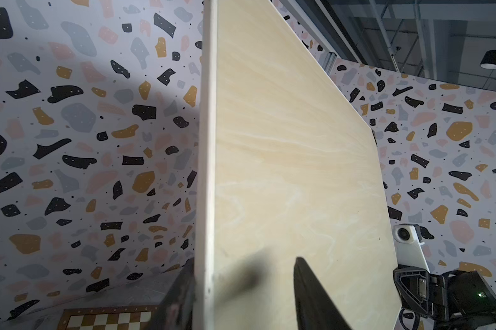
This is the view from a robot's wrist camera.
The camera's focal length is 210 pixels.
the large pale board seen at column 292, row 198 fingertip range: 5 cm
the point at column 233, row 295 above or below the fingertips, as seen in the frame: below
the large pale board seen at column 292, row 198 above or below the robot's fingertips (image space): above
